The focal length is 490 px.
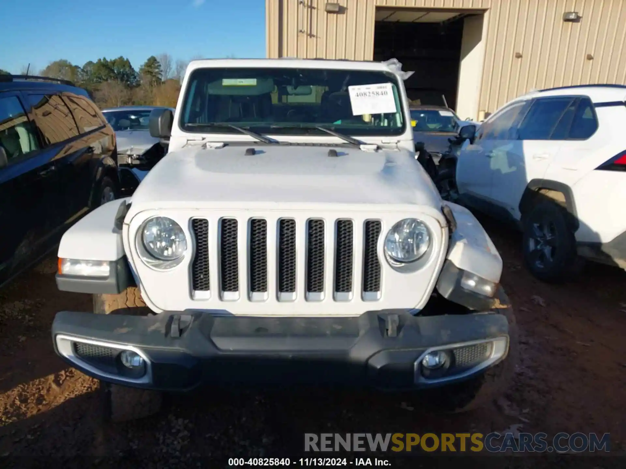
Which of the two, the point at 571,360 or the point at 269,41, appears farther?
the point at 269,41

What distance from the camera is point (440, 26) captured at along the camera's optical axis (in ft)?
60.7

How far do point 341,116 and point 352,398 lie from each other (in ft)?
6.31

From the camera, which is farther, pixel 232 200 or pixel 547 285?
pixel 547 285

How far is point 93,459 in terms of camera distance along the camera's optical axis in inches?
98.2

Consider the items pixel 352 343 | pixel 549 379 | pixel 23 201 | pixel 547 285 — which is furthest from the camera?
pixel 547 285

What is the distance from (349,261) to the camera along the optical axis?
2305 mm

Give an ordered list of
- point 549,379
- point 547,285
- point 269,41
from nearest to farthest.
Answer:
point 549,379 < point 547,285 < point 269,41

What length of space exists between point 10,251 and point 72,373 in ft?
3.75

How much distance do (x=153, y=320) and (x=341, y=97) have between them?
7.07ft

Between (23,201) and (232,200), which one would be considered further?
(23,201)

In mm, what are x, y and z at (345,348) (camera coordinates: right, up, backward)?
(139, -497, -2137)

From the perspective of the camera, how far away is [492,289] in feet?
7.68

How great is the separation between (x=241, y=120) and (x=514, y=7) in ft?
42.5

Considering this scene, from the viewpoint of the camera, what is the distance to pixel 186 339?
2.12 meters

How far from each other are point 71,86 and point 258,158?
12.4ft

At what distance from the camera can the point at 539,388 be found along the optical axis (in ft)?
10.4

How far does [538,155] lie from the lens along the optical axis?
16.0ft

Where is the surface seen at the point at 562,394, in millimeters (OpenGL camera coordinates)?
(1581, -1014, -3119)

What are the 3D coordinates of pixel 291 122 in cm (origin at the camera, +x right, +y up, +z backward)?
(-15, 78, -346)

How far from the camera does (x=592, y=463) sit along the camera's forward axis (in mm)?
2545

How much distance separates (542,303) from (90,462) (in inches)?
148

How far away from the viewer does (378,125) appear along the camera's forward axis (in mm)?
3547
